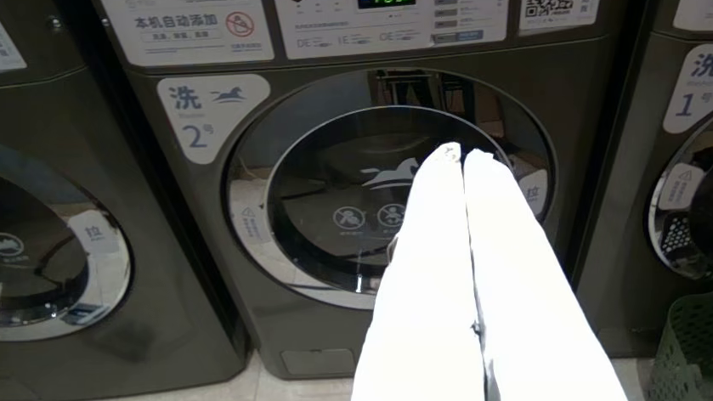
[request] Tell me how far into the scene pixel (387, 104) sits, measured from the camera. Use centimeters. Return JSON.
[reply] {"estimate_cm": 79}
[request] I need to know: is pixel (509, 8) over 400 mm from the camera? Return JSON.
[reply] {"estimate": true}
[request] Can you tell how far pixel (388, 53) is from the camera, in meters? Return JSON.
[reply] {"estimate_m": 0.71}
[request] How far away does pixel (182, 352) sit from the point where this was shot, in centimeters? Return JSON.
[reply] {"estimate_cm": 124}
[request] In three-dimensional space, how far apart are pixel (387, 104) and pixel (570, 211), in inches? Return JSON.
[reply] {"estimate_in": 16}
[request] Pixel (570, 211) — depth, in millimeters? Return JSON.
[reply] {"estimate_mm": 969}
